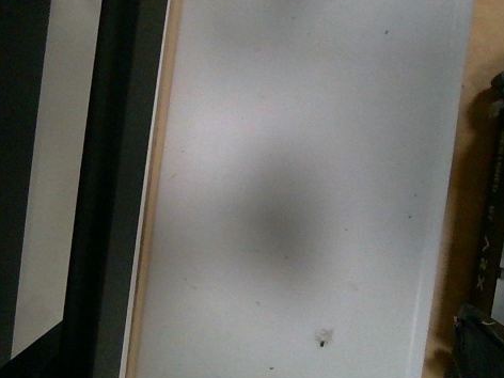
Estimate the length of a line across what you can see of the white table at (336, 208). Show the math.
Physical size ≈ 15.9 cm
Edge pixels: (152, 188), (444, 221)
Size in the image = √((444 − 152)² + (221 − 188)²) = 294 px
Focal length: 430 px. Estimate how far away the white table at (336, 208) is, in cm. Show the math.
Depth = focal length × physical size ÷ size in the image = 430 × 15.9 ÷ 294 = 23.3 cm
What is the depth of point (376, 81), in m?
0.22
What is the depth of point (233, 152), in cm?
23.7
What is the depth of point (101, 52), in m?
0.07
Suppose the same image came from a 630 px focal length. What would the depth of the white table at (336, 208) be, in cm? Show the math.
Depth = focal length × physical size ÷ size in the image = 630 × 15.9 ÷ 294 = 34.1 cm
